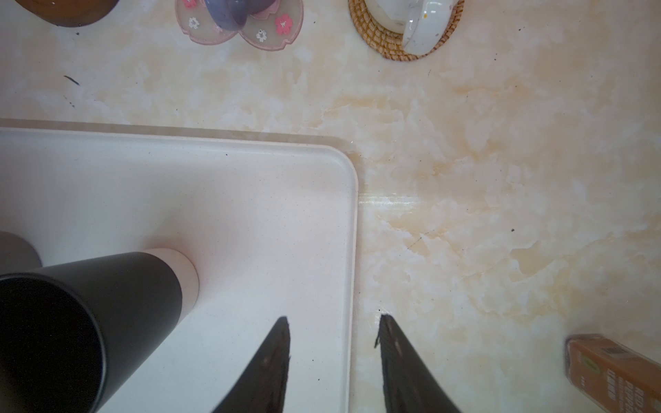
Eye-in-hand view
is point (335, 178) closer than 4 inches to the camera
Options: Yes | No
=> No
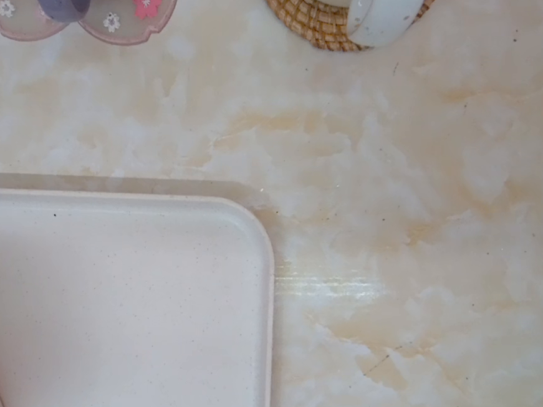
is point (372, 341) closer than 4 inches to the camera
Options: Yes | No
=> No
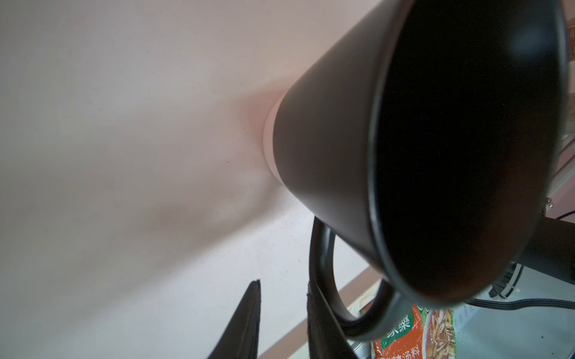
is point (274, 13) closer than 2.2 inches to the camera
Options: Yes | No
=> No
